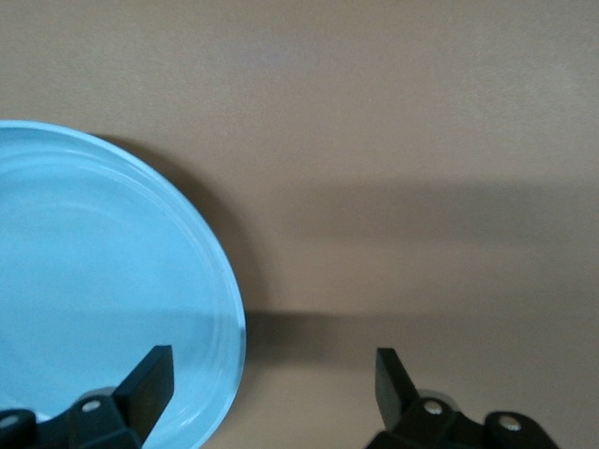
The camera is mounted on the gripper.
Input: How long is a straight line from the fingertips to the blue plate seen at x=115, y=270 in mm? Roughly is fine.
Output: From the end effector fingertips to the blue plate it is 102 mm.
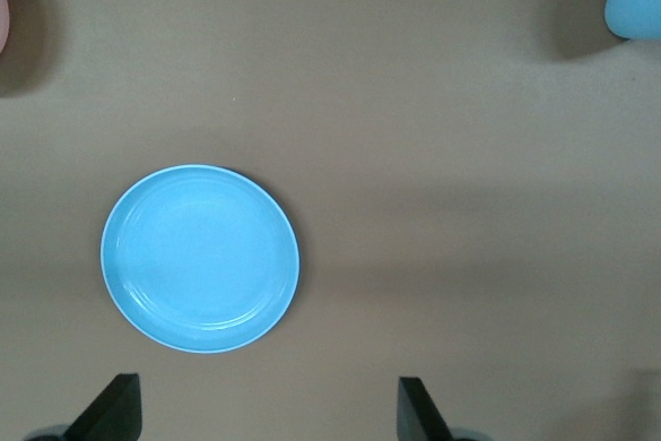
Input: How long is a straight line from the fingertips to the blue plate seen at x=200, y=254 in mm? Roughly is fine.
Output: From the end effector fingertips to the blue plate it is 312 mm.
